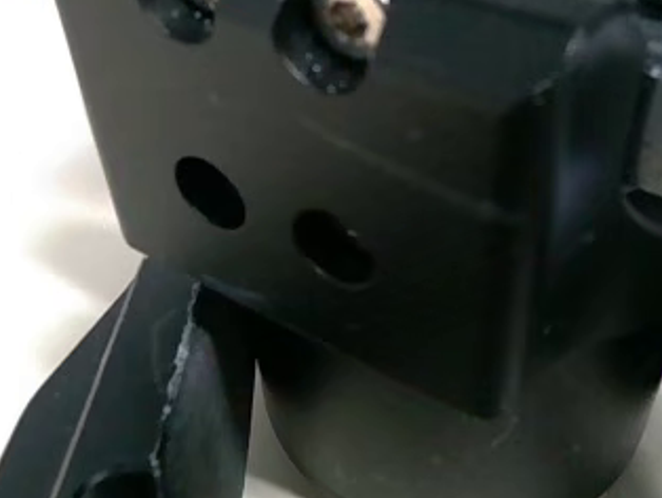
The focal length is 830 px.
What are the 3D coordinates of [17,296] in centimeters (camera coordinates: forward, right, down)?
(11.3, -4.1, 0.6)

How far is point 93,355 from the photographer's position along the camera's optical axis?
0.069 metres

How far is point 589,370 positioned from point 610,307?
0.010 meters

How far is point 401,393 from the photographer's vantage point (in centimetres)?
6.8

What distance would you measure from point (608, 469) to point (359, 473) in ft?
0.077

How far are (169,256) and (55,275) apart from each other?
55 mm

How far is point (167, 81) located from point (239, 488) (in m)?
0.042

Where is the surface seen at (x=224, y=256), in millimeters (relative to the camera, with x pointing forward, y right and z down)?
(62, -8, 0)

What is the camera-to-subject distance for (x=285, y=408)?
82 millimetres

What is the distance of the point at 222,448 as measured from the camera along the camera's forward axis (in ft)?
0.248

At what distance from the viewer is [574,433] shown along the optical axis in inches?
2.81

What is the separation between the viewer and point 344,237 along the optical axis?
57mm

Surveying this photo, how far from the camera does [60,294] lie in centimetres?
11.3

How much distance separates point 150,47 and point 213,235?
1.4 cm

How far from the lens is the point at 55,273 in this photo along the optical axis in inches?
4.55

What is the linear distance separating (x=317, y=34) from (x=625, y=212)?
2.3cm

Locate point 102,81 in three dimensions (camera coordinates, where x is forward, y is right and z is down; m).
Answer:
(0.058, -0.016, -0.012)

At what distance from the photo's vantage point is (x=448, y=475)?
0.076 metres
